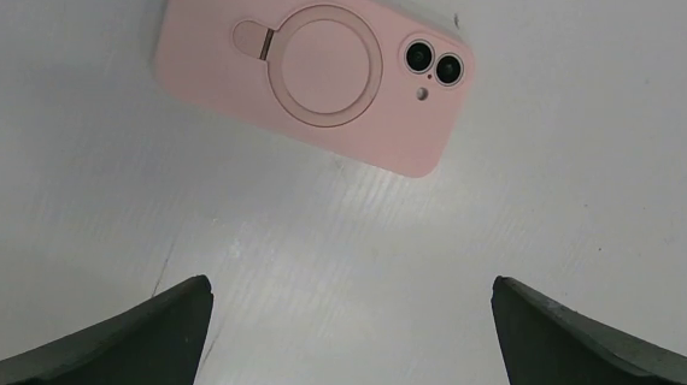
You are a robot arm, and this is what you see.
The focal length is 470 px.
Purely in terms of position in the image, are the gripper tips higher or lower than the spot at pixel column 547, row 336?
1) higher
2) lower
1) higher
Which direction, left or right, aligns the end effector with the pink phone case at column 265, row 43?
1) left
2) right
1) left
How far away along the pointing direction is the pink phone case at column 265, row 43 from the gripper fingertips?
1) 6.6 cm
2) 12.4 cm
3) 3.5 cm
2) 12.4 cm
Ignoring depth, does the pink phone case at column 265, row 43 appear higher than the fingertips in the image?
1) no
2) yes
2) yes
